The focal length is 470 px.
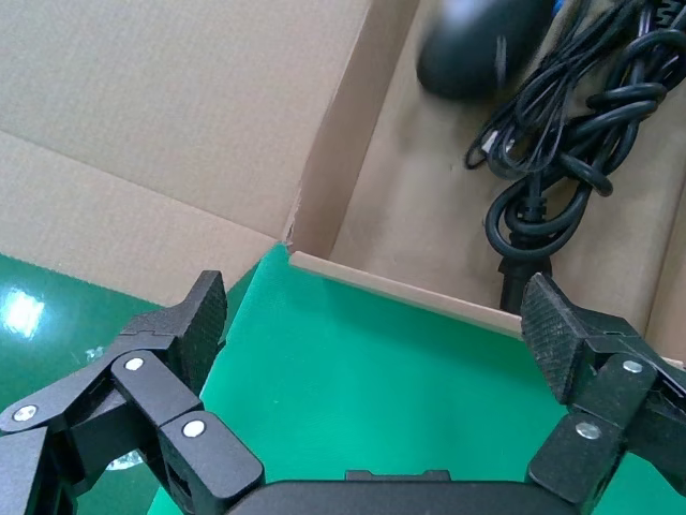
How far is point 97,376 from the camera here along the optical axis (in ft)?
0.336

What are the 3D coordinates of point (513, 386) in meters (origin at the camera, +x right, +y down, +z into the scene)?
(0.090, 0.068, 0.244)

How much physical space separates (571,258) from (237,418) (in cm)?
21.4

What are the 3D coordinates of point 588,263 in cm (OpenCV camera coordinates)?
(13.1, 0.3, 24.6)

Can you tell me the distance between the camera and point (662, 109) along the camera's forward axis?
0.817 ft

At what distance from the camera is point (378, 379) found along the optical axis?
10.43 inches

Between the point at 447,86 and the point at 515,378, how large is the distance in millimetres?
157

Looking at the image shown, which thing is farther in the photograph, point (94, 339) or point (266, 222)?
point (94, 339)

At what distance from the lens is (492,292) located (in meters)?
0.255

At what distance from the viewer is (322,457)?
10.41 inches

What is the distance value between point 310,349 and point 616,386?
201 mm

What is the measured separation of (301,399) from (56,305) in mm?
205

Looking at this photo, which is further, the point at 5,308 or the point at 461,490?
the point at 5,308

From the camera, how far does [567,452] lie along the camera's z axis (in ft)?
0.257

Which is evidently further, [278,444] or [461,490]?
[278,444]

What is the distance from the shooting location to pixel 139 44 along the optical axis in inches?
8.90

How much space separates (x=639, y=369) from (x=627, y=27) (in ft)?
0.682

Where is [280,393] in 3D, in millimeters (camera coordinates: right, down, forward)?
(-38, 82, 279)

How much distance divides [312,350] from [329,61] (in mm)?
161

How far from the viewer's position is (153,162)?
0.735 feet

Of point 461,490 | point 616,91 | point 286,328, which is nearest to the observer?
point 461,490

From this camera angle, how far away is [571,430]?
0.274ft

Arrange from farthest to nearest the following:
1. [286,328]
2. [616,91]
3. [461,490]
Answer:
1. [286,328]
2. [616,91]
3. [461,490]
